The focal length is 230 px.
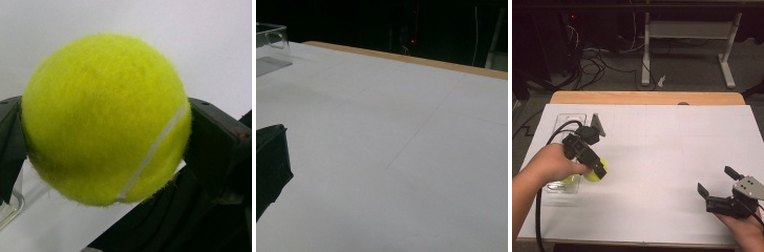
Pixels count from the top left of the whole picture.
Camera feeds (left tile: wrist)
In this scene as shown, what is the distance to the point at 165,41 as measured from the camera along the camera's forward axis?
8.47 inches

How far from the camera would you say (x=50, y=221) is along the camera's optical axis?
224mm

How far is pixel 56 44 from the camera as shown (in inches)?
7.06

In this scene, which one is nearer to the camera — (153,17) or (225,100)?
(153,17)

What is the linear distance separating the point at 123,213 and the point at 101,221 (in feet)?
0.09

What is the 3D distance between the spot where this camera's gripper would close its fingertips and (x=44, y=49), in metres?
0.10

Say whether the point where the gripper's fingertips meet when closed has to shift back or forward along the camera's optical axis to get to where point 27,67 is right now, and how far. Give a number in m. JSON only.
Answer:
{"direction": "forward", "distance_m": 0.069}

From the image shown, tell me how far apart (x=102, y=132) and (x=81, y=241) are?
0.744ft

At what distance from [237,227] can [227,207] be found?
3.4 cm

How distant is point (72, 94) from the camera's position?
0.06 metres

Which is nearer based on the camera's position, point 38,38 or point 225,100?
point 38,38

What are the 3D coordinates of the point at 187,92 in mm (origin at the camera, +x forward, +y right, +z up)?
(240, 60, 33)

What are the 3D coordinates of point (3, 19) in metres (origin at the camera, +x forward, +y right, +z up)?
(0.160, -0.092, 0.081)

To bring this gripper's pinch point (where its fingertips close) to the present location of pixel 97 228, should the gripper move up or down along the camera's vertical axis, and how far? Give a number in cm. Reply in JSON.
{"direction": "down", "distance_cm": 11.7}

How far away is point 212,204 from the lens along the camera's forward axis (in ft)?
1.17

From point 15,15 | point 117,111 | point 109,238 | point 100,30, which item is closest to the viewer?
point 117,111

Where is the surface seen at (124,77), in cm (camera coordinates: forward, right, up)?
(6.3, -0.1, 1.3)

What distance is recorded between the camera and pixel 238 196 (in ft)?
0.23

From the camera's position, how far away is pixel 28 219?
0.21m

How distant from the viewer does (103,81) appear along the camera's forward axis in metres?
0.06

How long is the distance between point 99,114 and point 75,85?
1.1cm

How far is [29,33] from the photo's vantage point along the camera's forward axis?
0.17 m

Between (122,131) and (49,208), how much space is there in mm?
192

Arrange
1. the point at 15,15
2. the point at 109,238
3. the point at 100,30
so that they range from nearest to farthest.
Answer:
the point at 15,15 < the point at 100,30 < the point at 109,238

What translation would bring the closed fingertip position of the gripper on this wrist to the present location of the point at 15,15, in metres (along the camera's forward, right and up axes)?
(0.055, -0.072, 0.080)

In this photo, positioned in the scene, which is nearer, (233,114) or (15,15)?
(15,15)

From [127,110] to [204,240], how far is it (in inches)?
14.46
